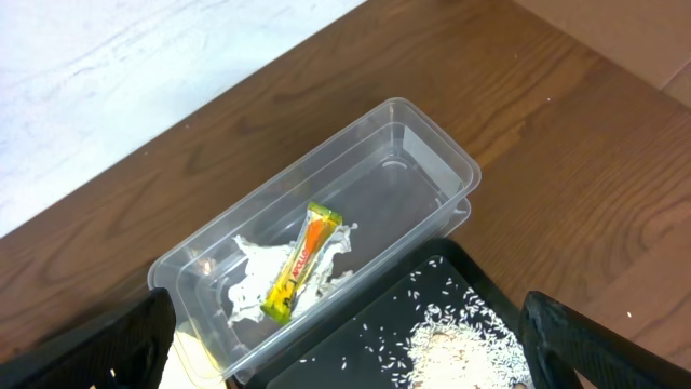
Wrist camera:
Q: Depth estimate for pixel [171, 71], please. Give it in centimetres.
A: 48.6
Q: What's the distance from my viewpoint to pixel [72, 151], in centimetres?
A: 48.0
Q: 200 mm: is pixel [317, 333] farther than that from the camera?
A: Yes
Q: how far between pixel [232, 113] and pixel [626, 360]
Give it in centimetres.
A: 55.1
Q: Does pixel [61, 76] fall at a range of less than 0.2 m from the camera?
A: No
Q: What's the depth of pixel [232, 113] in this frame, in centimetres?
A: 54.2
